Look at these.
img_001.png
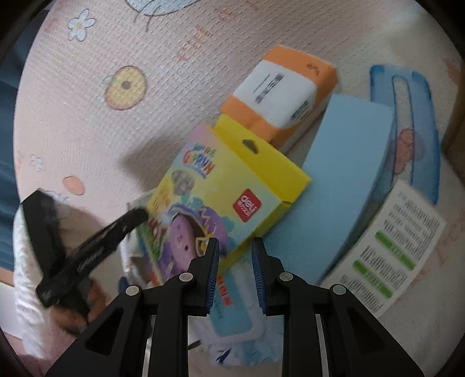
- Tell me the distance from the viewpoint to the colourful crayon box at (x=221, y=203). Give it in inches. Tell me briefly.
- I'd say 5.2 in.
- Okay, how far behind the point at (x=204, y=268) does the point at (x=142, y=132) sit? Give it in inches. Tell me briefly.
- 5.6 in farther.
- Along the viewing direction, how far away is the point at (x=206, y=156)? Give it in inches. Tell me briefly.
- Roughly 5.9 in.
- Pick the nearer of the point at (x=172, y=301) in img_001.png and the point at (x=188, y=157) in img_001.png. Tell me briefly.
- It looks like the point at (x=172, y=301) in img_001.png is nearer.
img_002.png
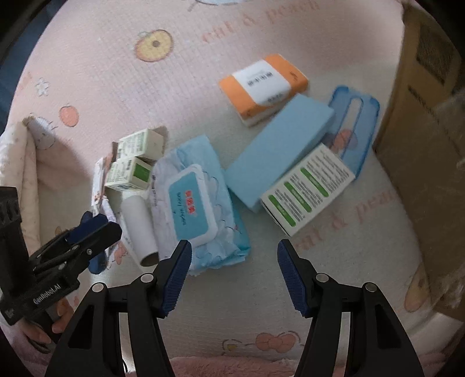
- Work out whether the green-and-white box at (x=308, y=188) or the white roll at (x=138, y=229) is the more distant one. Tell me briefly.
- Farther: the white roll
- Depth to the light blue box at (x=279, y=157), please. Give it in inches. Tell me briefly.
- Depth: 7.2 in.
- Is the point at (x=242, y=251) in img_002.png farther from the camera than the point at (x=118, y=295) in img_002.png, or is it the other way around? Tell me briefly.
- The point at (x=242, y=251) in img_002.png.
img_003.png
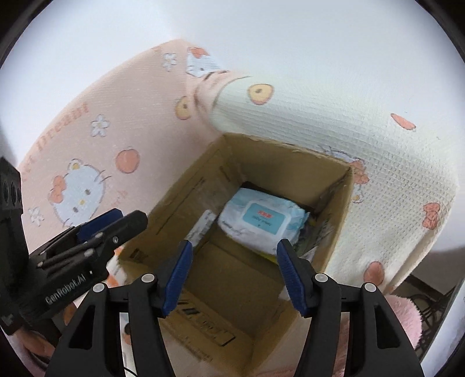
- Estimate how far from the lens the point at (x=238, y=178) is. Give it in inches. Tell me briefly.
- It's 15.2 in away.
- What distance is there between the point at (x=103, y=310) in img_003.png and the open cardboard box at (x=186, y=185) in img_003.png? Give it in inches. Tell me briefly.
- Roughly 10.0 in in a straight line.
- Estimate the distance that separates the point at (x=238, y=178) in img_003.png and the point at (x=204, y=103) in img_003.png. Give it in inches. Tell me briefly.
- It comes to 7.9 in.
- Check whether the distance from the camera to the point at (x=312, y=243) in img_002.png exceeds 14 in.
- no
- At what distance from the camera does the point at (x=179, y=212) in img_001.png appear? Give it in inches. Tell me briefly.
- Close to 6.1 in.
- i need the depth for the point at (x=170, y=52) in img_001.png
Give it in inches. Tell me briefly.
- About 6.2 in.
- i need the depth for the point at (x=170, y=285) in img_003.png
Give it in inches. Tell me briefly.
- The camera is 3.0 in from the point at (x=170, y=285) in img_003.png.
